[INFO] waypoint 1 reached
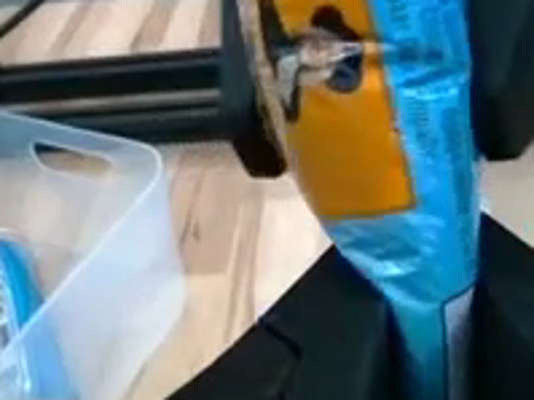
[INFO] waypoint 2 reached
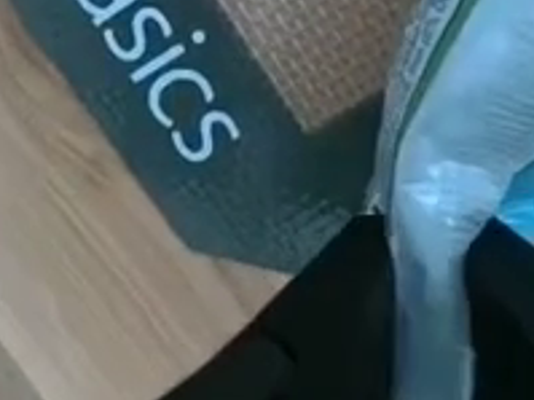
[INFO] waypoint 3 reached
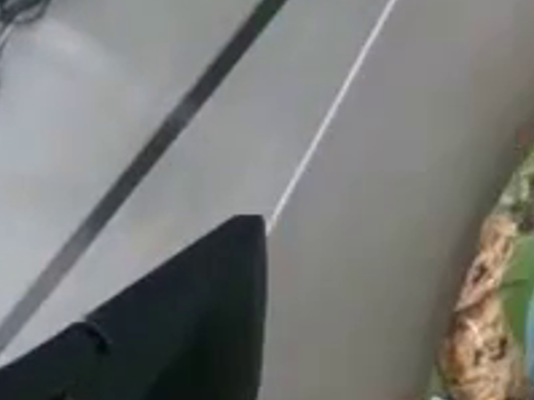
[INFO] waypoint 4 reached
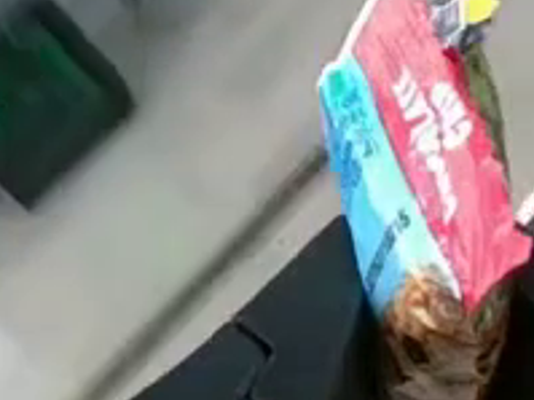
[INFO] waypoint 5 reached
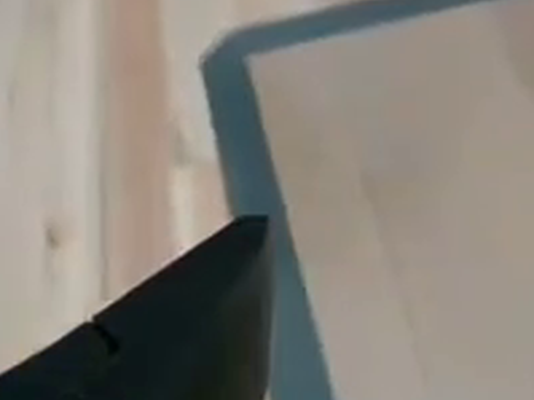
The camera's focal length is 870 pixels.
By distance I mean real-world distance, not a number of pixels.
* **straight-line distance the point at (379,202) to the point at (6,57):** 9.8in
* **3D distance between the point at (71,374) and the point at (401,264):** 12.2in
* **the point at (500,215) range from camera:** 14.9in
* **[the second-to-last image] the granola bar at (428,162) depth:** 3.2in
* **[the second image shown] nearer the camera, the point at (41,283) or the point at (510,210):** the point at (510,210)
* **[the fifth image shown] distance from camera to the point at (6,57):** 20.3in
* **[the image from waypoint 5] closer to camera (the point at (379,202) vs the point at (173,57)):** the point at (379,202)
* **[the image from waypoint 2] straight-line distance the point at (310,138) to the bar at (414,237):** 1.1in
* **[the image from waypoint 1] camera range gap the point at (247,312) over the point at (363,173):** 13.6in
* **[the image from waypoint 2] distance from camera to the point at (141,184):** 5.1in
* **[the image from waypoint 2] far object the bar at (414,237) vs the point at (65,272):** the point at (65,272)
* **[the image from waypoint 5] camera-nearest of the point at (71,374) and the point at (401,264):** the point at (71,374)
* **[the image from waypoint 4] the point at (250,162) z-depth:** 90.0in
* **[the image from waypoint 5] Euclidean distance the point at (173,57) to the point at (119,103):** 1.7in
